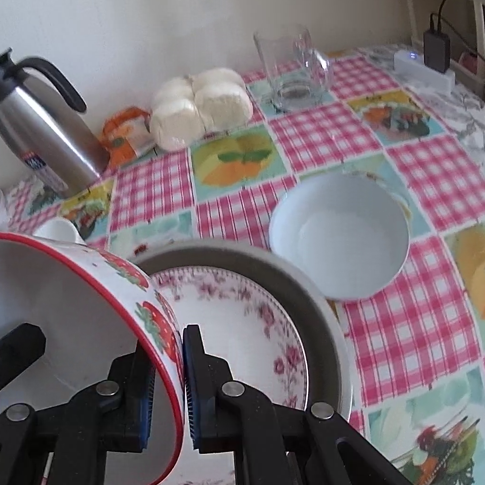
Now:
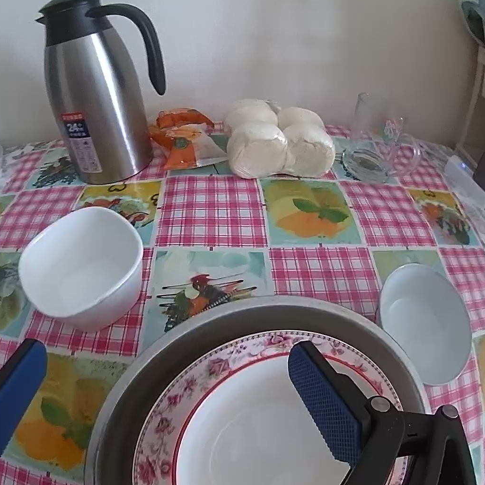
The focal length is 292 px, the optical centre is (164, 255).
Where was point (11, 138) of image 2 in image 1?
[7, 180]
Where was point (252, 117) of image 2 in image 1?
[166, 98]
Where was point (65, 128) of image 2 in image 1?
[28, 165]
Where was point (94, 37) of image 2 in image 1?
[18, 89]
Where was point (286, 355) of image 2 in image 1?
[178, 294]
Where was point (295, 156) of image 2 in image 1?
[209, 116]
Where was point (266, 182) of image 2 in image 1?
[196, 148]
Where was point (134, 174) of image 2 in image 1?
[96, 179]
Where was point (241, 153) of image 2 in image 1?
[160, 133]
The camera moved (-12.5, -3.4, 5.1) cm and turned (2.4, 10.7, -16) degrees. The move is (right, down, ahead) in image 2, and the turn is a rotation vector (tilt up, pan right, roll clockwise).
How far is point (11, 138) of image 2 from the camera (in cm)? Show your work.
In image 1: (7, 180)
Lens distortion: too large to triangulate
Estimated depth ≈ 56.3 cm
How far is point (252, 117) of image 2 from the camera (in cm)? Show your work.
In image 1: (166, 98)
Lens distortion: too large to triangulate
Estimated depth ≈ 33.9 cm
